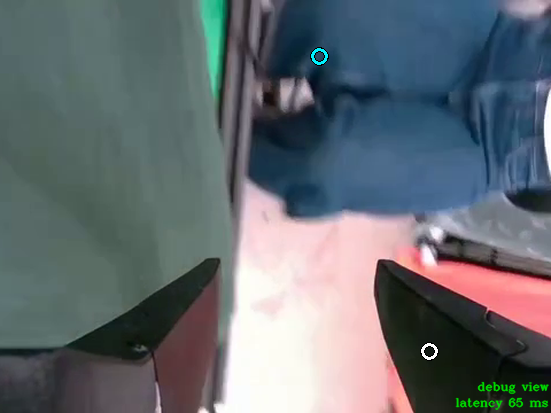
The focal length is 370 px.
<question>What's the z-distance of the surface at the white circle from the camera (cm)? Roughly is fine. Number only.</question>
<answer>8</answer>
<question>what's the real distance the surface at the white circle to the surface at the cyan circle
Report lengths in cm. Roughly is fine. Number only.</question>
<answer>54</answer>
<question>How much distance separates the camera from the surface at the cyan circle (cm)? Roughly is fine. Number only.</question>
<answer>55</answer>
